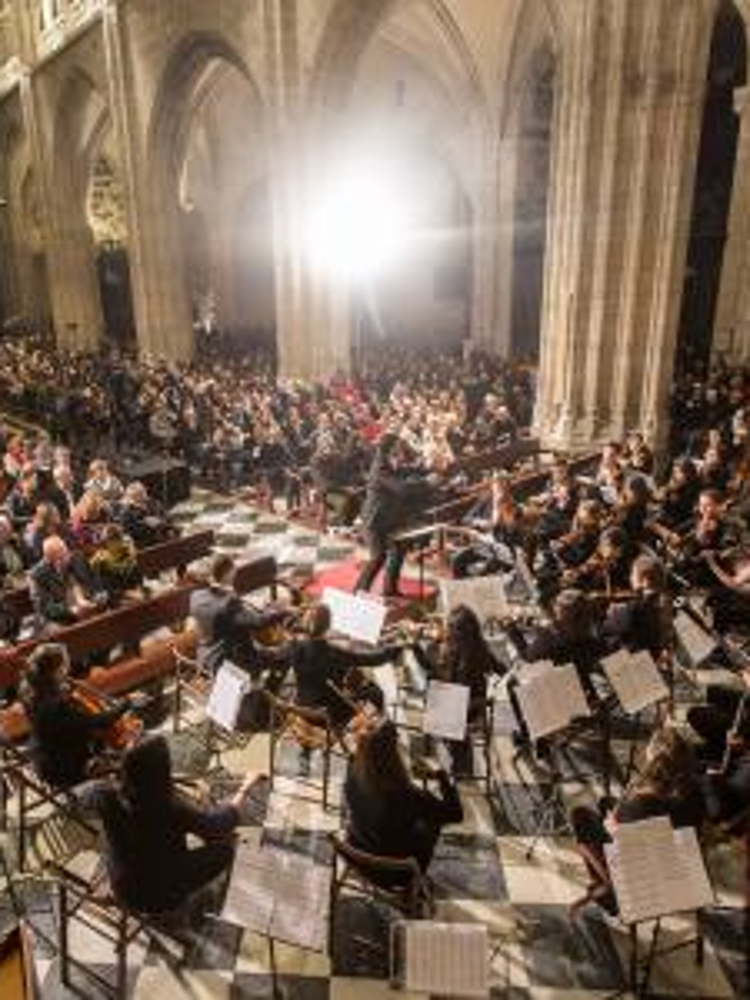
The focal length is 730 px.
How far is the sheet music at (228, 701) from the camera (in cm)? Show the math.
Endpoints: (239, 666), (216, 726)
True size ≈ 36.7 cm
Size in pixels = √((239 − 216)² + (726 − 666)²) = 64 px
Depth = focal length × true size / size in pixels = 730 × 36.7 / 64 = 418.6 cm
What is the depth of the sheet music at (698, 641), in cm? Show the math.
Endpoints: (673, 618), (711, 657)
True size ≈ 33.8 cm
Size in pixels = √((711 − 673)² + (657 − 618)²) = 54 px
Depth = focal length × true size / size in pixels = 730 × 33.8 / 54 = 456.9 cm
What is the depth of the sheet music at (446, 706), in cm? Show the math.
Endpoints: (446, 682), (446, 740)
True size ≈ 32.9 cm
Size in pixels = 740 − 682 = 58 px
Depth = focal length × true size / size in pixels = 730 × 32.9 / 58 = 414.1 cm
